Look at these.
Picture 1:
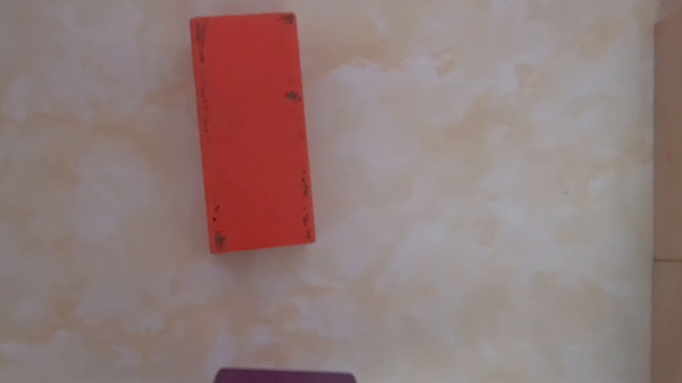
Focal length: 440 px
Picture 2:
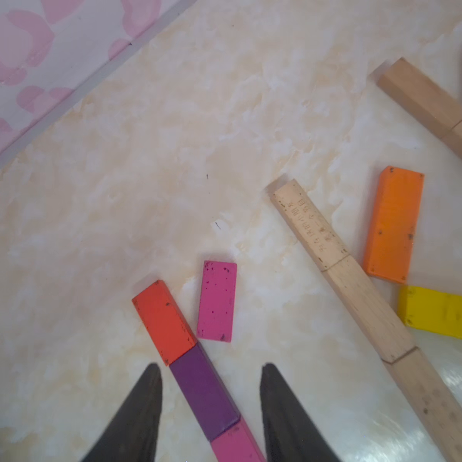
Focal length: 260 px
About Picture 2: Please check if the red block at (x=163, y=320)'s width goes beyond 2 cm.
yes
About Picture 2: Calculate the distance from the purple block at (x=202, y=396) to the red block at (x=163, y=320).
The distance from the purple block at (x=202, y=396) to the red block at (x=163, y=320) is 6.3 cm.
